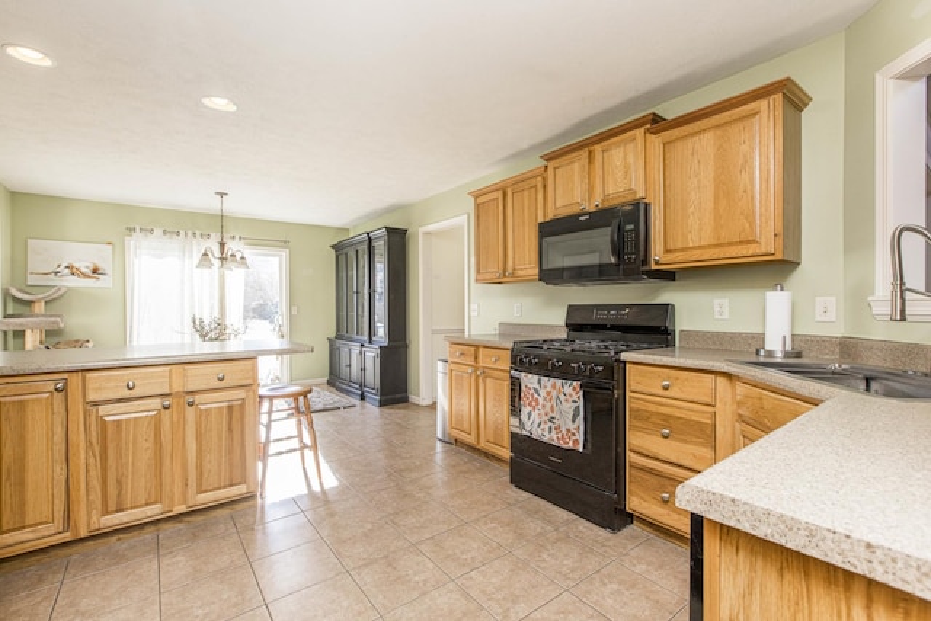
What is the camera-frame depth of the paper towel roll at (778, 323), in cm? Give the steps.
Opposite edges: (778, 284), (777, 354)
Actual size across the view ≈ 33.1 cm
Size in pixels = √((778 - 777)² + (354 - 284)²) = 70 px
Focal length ≈ 440 px
Depth = focal length × actual size / size in pixels = 440 × 33.1 / 70 = 208.1 cm
